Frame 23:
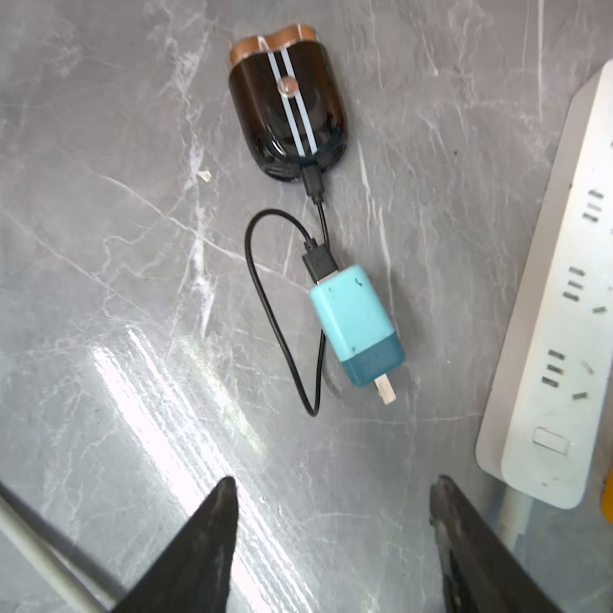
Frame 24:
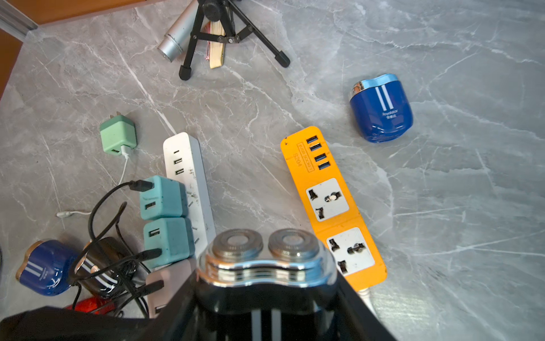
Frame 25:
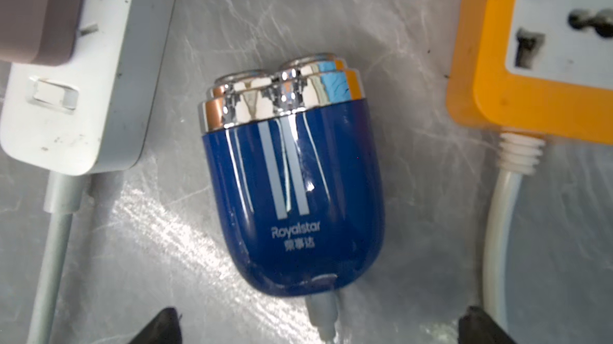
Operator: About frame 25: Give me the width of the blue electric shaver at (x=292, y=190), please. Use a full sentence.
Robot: The width across the blue electric shaver at (x=292, y=190) works out to 0.052 metres.
